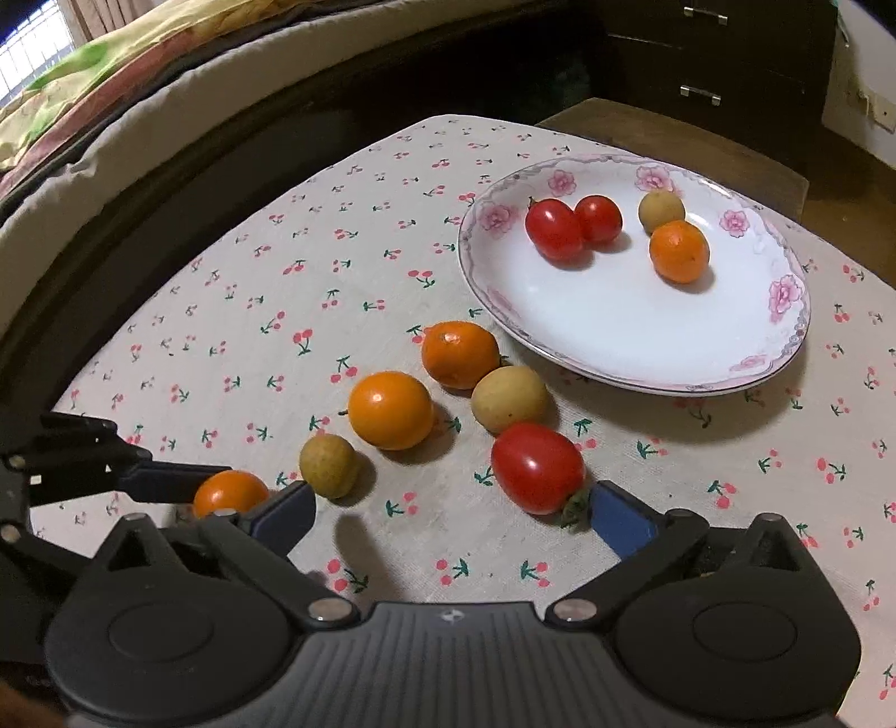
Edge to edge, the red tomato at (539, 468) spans 1.3 inches.
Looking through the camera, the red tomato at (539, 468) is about 5.5 inches away.
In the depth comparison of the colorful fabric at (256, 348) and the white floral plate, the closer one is the white floral plate.
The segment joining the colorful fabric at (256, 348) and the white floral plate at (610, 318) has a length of 7.8 inches.
